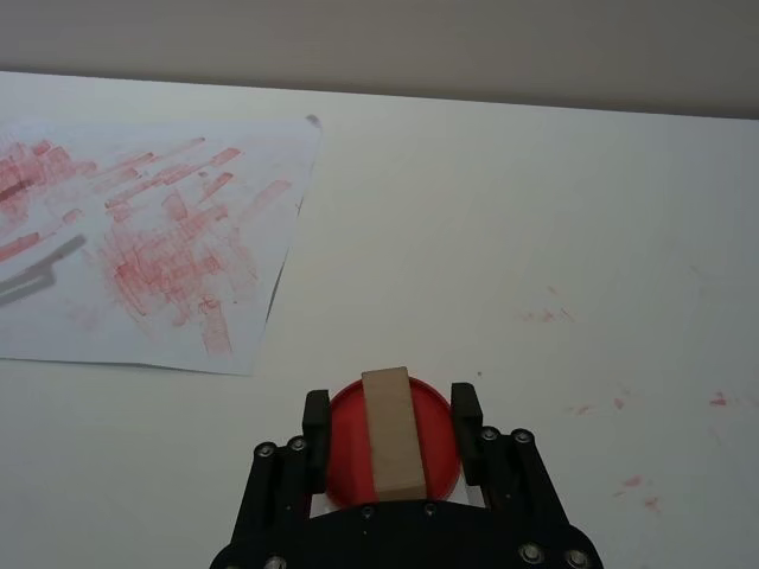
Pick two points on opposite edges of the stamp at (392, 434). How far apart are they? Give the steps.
True span: about 1.6 cm
Edge pixels: (369, 437), (416, 432)
Span in pixels = sqrt((416 - 369)^2 + (437 - 432)^2) = 47 px
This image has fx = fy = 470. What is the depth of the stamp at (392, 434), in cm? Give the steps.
Distance = focal length * true span / span in pixels = 470 * 1.6 / 47 = 16.0 cm
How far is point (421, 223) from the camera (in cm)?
28.0
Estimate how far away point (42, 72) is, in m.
0.415
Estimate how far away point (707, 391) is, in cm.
21.5
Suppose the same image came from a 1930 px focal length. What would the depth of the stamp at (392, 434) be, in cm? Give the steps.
Distance = focal length * true span / span in pixels = 1930 * 1.6 / 47 = 65.7 cm
